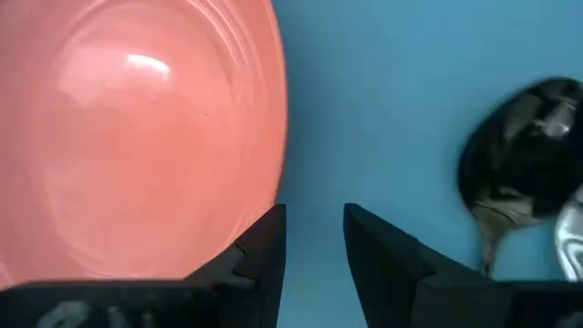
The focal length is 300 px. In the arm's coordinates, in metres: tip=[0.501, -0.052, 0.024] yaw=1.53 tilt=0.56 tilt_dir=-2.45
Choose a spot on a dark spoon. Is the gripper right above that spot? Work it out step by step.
Dark spoon: at (519, 159)
Where the gripper would land: (336, 208)
Gap right in the image ≈ 0.067 m
Gap up in the image ≈ 0.020 m
Image right, in the arm's axes = (cos(yaw), sin(yaw)) = (cos(1.53), sin(1.53)) = (0.041, 0.999)
Image up, in the arm's axes = (-sin(yaw), cos(yaw)) = (-0.999, 0.041)
Move = gap right × image right + gap up × image up = 0.067 × (0.041, 0.999) + 0.020 × (-0.999, 0.041) = (-0.017, 0.068) m
Goal = tip + move = (0.501, -0.052) + (-0.017, 0.068) = (0.484, 0.016) m
Distance to move = √((-0.017)² + 0.068²) = 0.070 m
Lined up (within 0.02 m)? 0.070 ≥ 0.02, so no
